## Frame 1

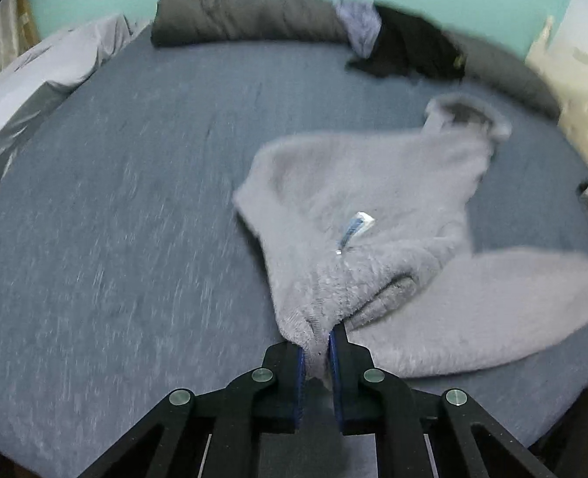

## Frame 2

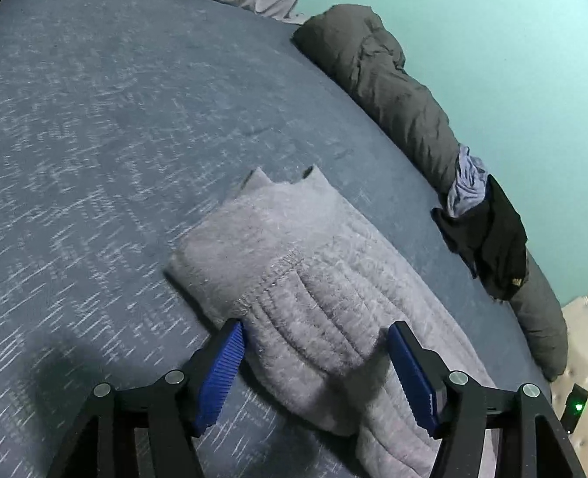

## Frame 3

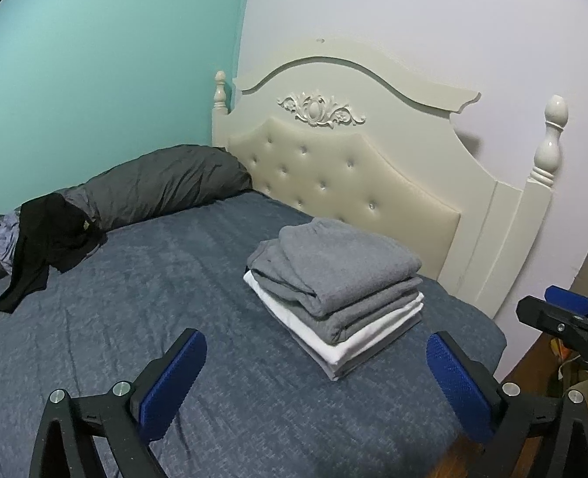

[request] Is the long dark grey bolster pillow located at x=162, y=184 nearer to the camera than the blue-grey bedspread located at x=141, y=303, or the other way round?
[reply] The blue-grey bedspread.
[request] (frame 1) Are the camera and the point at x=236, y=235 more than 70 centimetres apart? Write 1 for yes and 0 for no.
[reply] 0
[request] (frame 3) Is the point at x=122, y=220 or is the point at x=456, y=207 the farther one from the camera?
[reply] The point at x=122, y=220.
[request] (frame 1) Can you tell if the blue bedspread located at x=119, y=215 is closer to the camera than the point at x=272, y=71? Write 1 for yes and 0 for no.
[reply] 1
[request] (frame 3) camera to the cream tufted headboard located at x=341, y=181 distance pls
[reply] About 79.9 centimetres.
